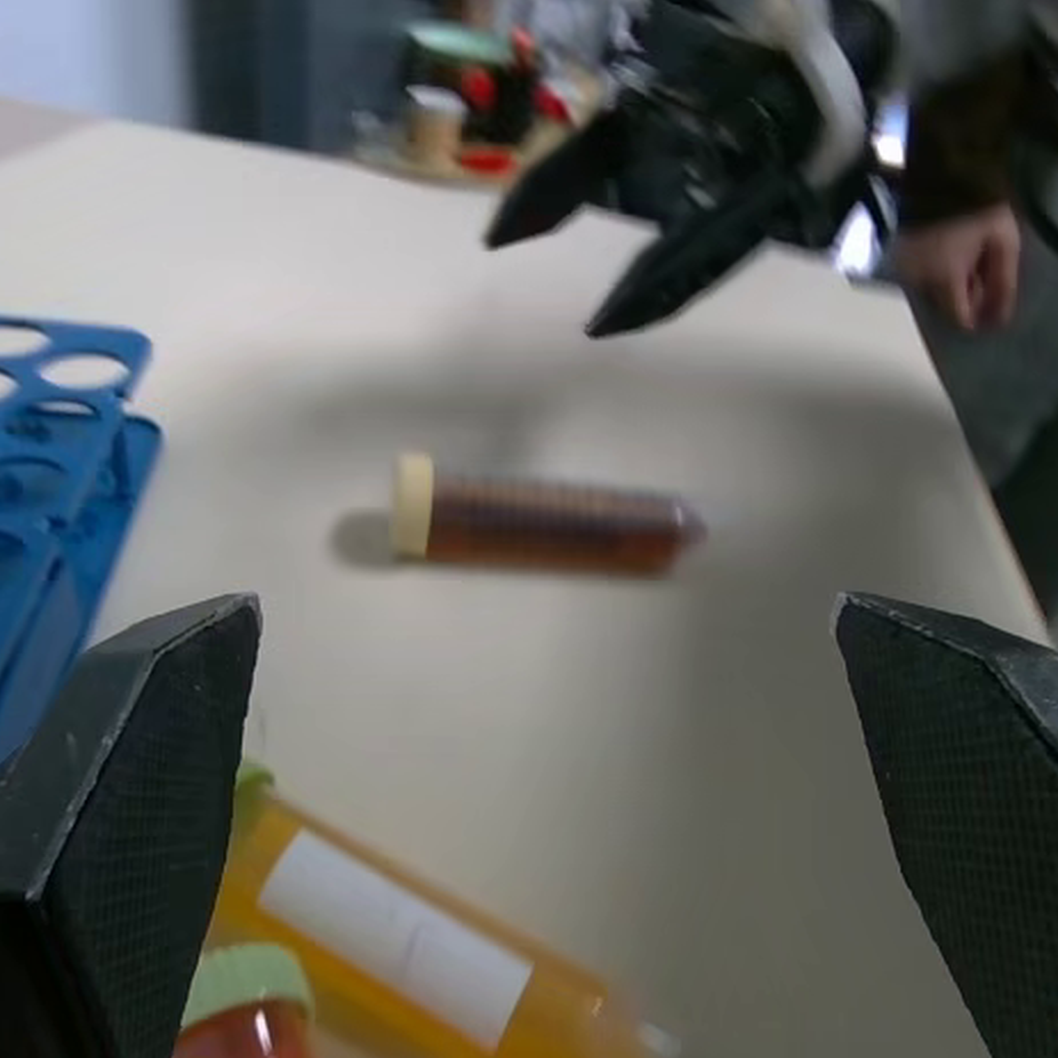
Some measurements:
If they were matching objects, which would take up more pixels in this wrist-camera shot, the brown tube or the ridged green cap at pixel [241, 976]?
the ridged green cap
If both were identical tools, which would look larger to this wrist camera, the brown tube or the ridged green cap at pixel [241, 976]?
the ridged green cap
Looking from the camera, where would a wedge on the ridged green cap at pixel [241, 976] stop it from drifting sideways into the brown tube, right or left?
right
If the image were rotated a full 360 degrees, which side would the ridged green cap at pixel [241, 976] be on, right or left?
left
